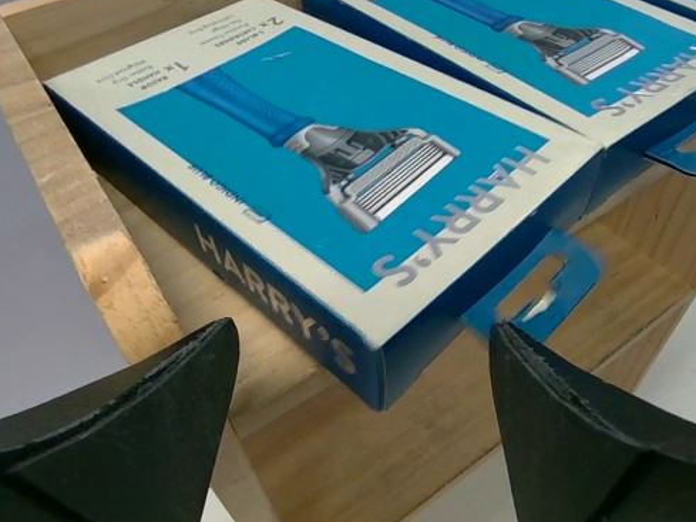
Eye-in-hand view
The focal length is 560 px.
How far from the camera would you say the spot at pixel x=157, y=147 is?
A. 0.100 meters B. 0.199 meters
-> B. 0.199 meters
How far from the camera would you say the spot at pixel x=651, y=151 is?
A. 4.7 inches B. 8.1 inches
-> B. 8.1 inches
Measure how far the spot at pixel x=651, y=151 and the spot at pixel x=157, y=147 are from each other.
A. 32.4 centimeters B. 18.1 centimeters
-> B. 18.1 centimeters
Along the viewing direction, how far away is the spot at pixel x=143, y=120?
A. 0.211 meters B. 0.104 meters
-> A. 0.211 meters
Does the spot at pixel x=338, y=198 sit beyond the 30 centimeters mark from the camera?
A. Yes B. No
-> B. No
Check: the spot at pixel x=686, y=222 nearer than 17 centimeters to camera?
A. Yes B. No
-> B. No
